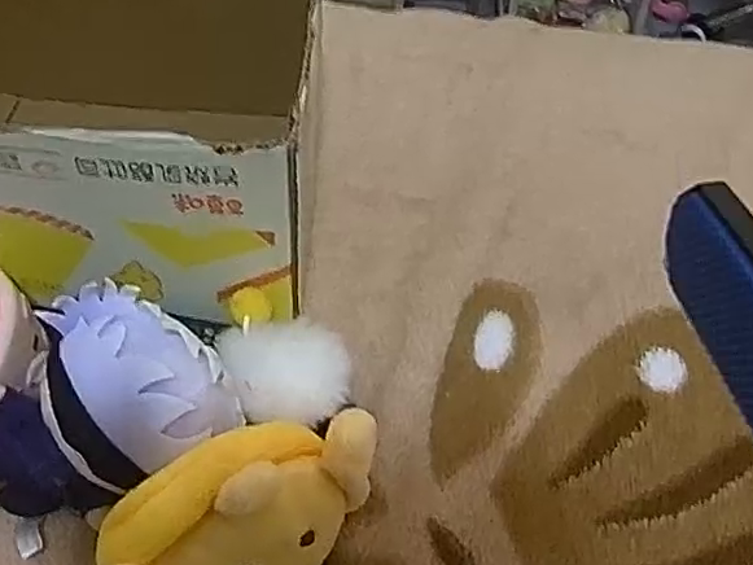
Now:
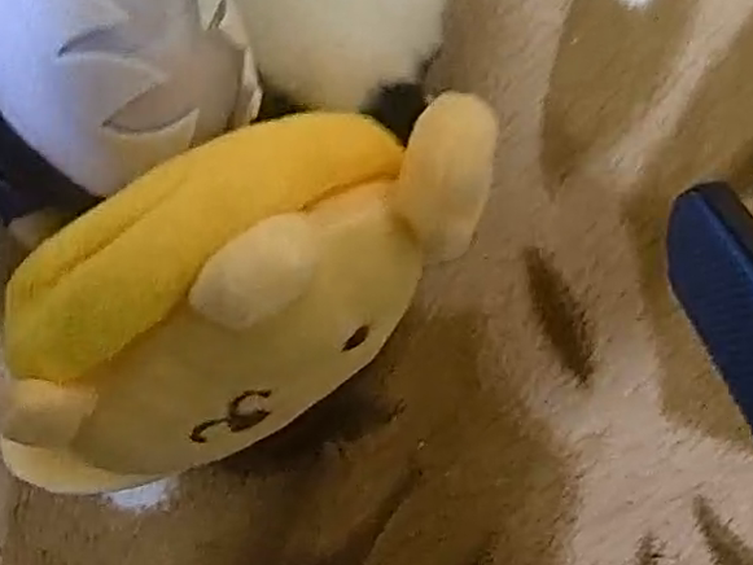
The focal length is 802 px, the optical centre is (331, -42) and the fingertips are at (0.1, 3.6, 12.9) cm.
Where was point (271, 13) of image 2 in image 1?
[249, 379]
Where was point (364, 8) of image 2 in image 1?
[303, 375]
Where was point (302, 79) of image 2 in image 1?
[271, 411]
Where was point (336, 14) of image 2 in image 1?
[289, 377]
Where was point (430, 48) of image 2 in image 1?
[345, 397]
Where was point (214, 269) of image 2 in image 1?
[226, 486]
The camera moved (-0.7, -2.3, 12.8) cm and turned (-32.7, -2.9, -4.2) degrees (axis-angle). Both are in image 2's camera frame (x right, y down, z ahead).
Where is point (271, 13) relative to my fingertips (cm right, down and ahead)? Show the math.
Same point in image 1: (249, 379)
Lens distortion: too large to triangulate
Estimated depth ~ 15.8 cm
Right of the camera = (x - centre x) * depth / focal length = (271 - 331) * 15.8 / 802 = -1.2 cm
Down from the camera = (y - centre y) * depth / focal length = (13 - (-42)) * 15.8 / 802 = 1.1 cm
From the fingertips = (right, down, depth) - fingertips = (-1.2, 1.1, 15.8) - (0.1, 3.6, 12.9) = (-1.3, -2.5, 2.9) cm
Between the fingers? no
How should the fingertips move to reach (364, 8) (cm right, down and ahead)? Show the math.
Same point in image 1: (303, 375)
Lens distortion: too large to triangulate
Estimated depth ~ 15.9 cm
Right of the camera = (x - centre x) * depth / focal length = (364 - 331) * 15.9 / 802 = 0.7 cm
Down from the camera = (y - centre y) * depth / focal length = (8 - (-42)) * 15.9 / 802 = 1.0 cm
From the fingertips = (right, down, depth) - fingertips = (0.7, 1.0, 15.9) - (0.1, 3.6, 12.9) = (0.6, -2.6, 3.0) cm
Between the fingers? no
